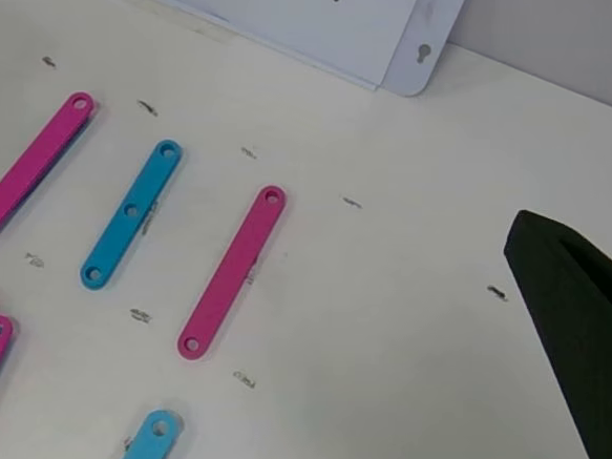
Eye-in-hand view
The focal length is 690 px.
How far into the scene is the spot at (594, 310), counting from the camera? A rough figure will do.
Approx. 115 mm.

Report the depth value at the spot at (355, 268). A rough figure will do.
Approx. 447 mm.

Out of the spot at (30, 250) and the spot at (273, 50), which is closer in?
The spot at (30, 250).

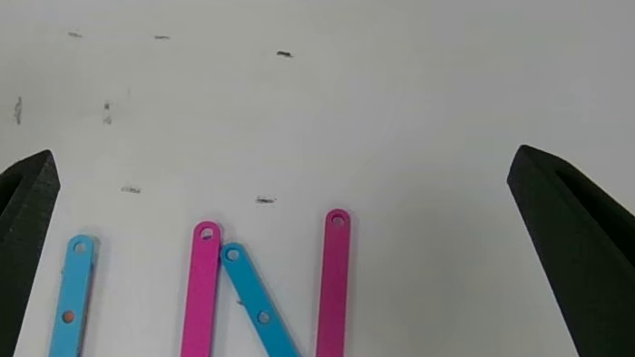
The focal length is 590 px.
How far into the scene is the spot at (563, 139), counting from the camera? A rough figure will do.
Approx. 461 mm.

Report the depth value at the spot at (539, 32). A rough figure will do.
Approx. 496 mm.

Out of the spot at (24, 56) and the spot at (425, 302), which is closer in?
The spot at (425, 302).

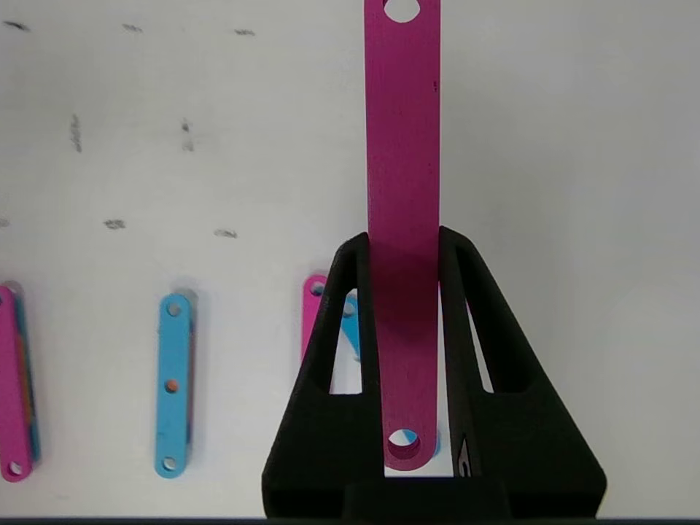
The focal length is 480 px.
How far into the scene is the spot at (198, 482), counting from the camera? A rough figure will do.
Approx. 316 mm.

Report the depth value at the spot at (22, 410). A rough figure will do.
Approx. 316 mm.

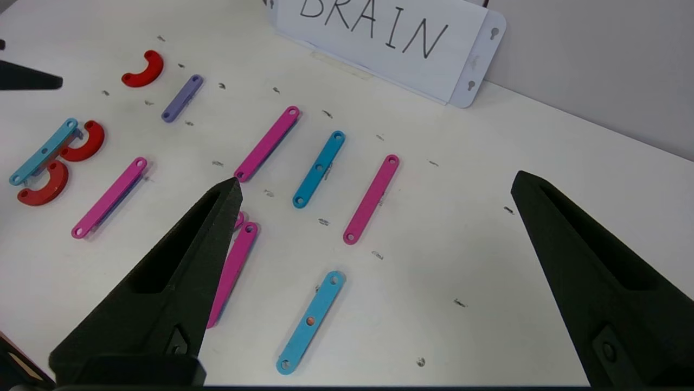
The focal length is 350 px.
How far into the scene is the spot at (303, 208), counting from the camera? A rough figure will do.
Approx. 444 mm.

Report the depth value at the spot at (323, 241). A rough figure will do.
Approx. 425 mm.

